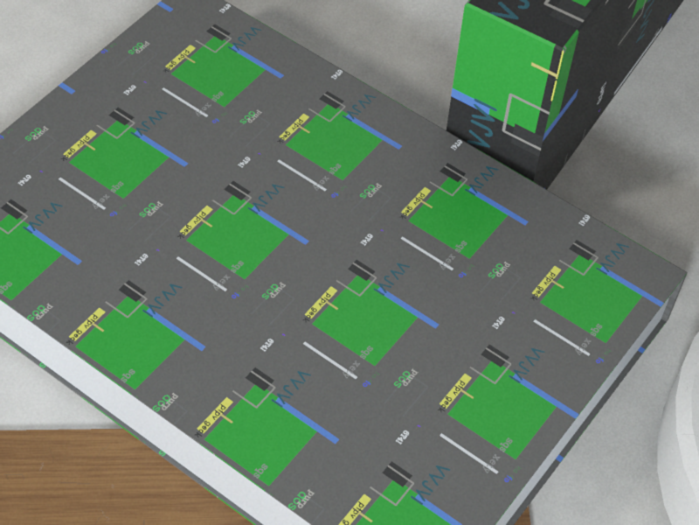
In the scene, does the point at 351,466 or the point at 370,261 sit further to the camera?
the point at 370,261

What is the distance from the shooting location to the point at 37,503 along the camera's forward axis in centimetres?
45.4

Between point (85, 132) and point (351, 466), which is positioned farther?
point (85, 132)

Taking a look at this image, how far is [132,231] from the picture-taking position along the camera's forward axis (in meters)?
0.48

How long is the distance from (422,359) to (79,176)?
137 mm

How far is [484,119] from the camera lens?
500 millimetres

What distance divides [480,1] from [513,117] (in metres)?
0.04

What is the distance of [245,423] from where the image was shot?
44.0 cm

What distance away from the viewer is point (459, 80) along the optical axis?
494mm

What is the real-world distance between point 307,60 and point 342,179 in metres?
0.06

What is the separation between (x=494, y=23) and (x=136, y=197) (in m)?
0.13

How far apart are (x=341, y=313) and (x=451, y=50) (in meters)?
0.16

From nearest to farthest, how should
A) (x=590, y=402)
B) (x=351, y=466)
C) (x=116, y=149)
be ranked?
(x=351, y=466), (x=590, y=402), (x=116, y=149)

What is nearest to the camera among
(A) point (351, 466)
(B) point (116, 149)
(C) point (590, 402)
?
(A) point (351, 466)

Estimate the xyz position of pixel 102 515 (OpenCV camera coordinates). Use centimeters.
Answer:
(-7.8, 8.0, 45.3)

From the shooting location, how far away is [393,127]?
512 millimetres

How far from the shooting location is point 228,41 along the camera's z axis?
1.748 ft

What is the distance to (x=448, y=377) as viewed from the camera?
1.484 ft

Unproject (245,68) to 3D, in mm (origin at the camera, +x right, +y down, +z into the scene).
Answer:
(-38, -71, 525)

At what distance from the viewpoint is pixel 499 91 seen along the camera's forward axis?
0.49 metres

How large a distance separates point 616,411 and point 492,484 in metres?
0.07

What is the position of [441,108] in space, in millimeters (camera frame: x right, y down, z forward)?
(36, -61, 560)
